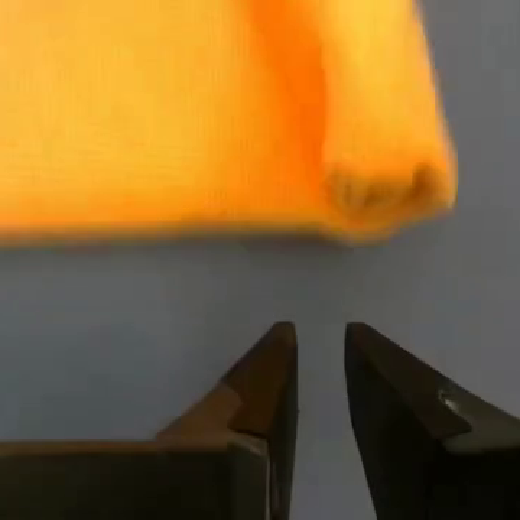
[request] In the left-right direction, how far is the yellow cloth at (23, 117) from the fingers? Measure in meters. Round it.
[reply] 0.08 m left.
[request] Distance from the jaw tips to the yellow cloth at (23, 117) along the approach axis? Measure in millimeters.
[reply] 33 mm.
